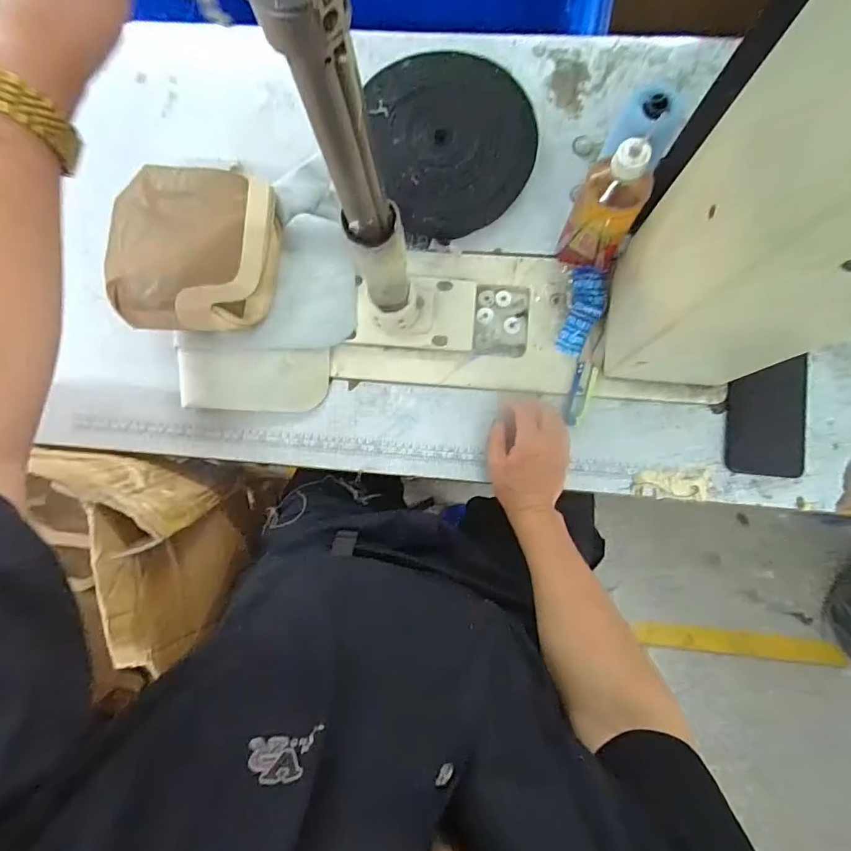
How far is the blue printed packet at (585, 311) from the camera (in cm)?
58.5
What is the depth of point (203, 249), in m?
0.544
